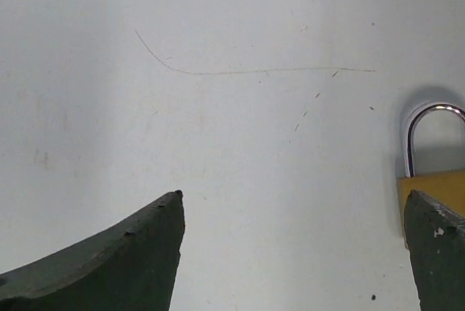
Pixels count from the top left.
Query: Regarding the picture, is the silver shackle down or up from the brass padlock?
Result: up
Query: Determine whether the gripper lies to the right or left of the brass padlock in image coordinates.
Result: left
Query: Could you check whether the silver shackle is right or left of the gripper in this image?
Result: right
